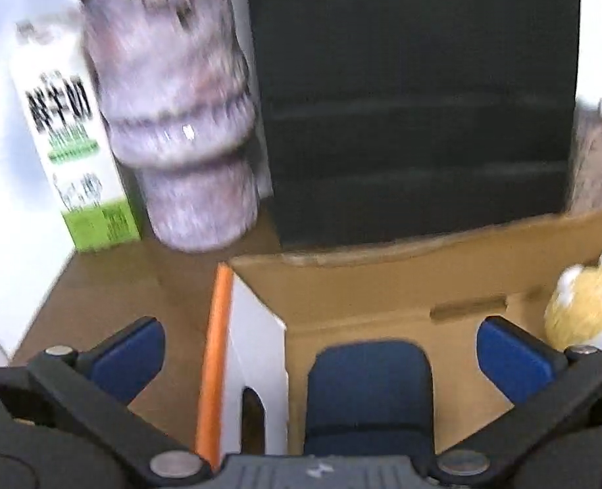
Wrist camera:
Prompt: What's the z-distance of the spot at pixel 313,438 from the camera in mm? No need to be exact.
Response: 256 mm

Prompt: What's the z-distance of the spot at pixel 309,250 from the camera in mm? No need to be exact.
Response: 440 mm

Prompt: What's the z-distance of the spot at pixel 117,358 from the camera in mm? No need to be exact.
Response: 116 mm

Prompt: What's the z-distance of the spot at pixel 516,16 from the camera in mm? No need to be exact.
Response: 315 mm

